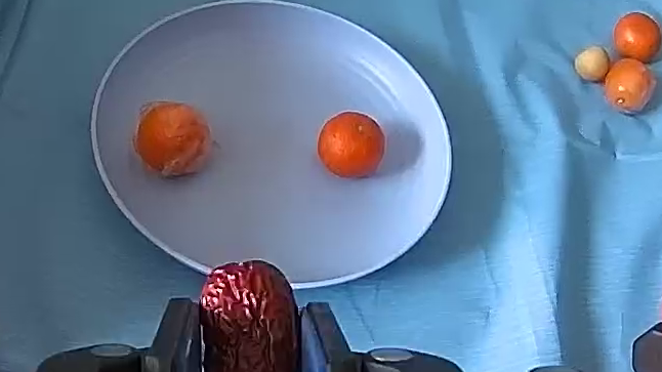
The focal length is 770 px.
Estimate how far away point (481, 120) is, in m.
0.464
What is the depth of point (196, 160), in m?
0.399
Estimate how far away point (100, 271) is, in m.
0.367
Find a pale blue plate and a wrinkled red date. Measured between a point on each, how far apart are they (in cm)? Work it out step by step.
Pale blue plate: at (266, 72), depth ~ 45.5 cm
Wrinkled red date: at (250, 312), depth ~ 13.6 cm
Gap across the image ~ 7.0 cm
Depth gap = 45.5 - 13.6 = 31.9 cm
Total distance = sqrt(gap across the image**2 + depth gap**2) = sqrt(7.0**2 + 31.9**2) = 32.7 cm
